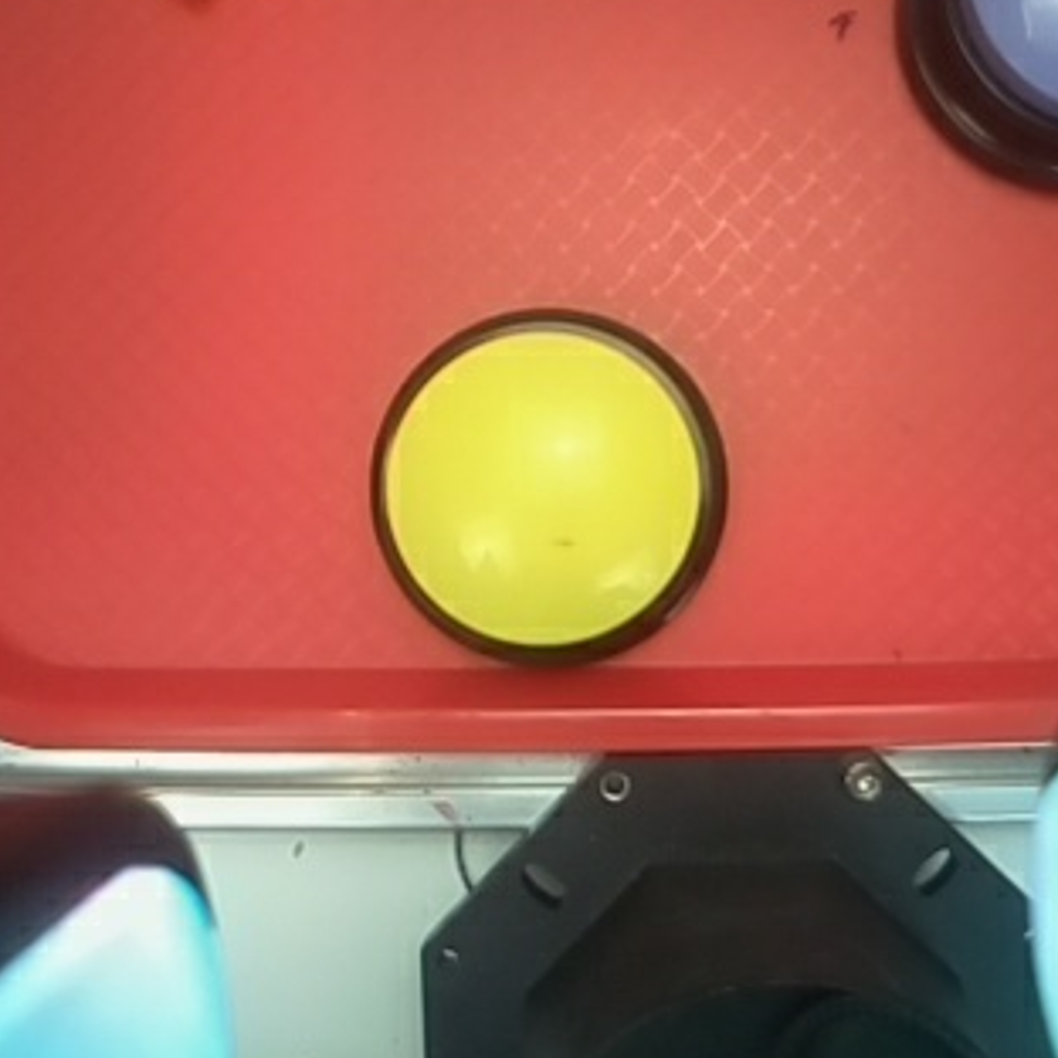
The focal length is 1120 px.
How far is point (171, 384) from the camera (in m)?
0.28
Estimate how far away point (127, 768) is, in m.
0.28
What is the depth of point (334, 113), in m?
0.29
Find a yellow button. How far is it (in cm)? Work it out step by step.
Location: (544, 486)
Edge pixels: (374, 488), (723, 488)
Size in the image = 723 − 374 = 349 px
Physical size ≈ 8.0 cm
Depth = focal length × physical size ÷ size in the image = 1120 × 8.0 ÷ 349 = 25.7 cm
